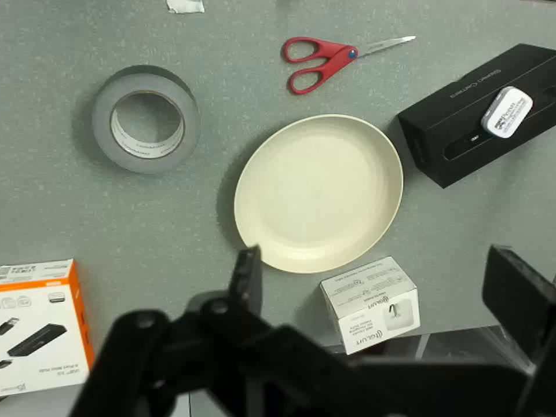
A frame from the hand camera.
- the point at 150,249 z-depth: 62 cm
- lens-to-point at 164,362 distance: 11 cm
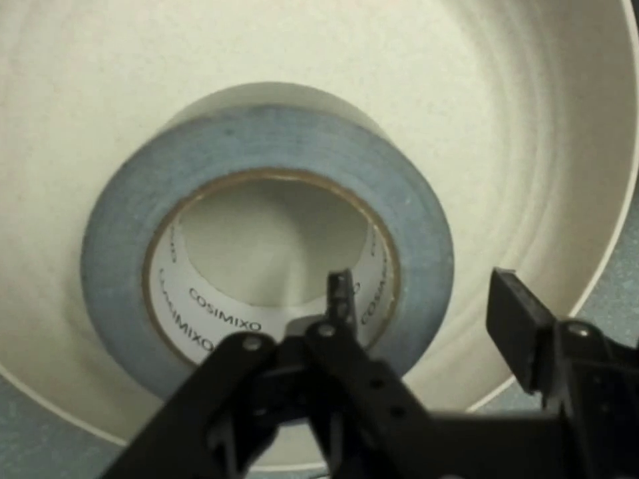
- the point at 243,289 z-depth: 21 cm
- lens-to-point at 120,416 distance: 21 cm
